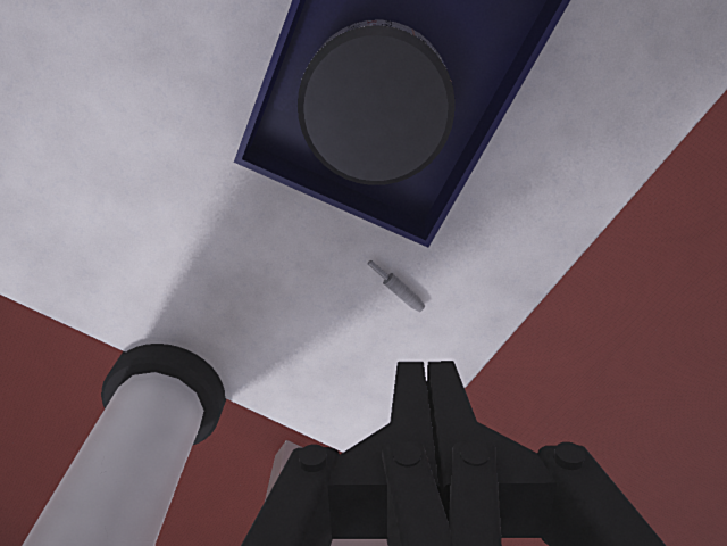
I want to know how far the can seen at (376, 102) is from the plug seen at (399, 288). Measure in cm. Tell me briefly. About 13.4 cm.
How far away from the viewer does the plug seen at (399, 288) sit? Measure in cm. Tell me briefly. Somewhere near 40.3 cm.
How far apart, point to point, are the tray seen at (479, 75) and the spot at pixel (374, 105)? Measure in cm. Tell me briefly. It comes to 6.9 cm.
